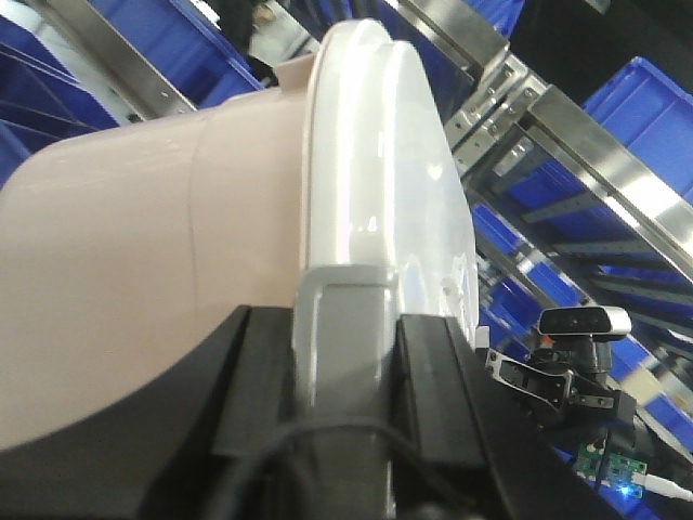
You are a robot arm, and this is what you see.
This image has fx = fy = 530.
Query: Which is farther away in this picture, the spot at pixel (x=628, y=118) or the white lid at (x=379, y=163)?
Result: spot at pixel (x=628, y=118)
Query: Give the depth of the spot at pixel (x=384, y=313) relative to the camera. Report lengths in inches. Digits only.
Result: 3.8
Query: Depth estimate for the grey latch at (x=341, y=314), please. Report lengths in inches. Digits only.
Result: 3.8
Query: Camera distance of the bin at (x=131, y=272)? Report lengths in inches. Digits only.
Result: 5.3
Query: how about the spot at pixel (x=475, y=449), is it farther than 1 inch from the camera
Reply YES or NO.
Result: YES
Query: How far is the white lid at (x=379, y=163) to the grey latch at (x=341, y=314)? Report lengths in inches. Digits only.
Result: 1.3
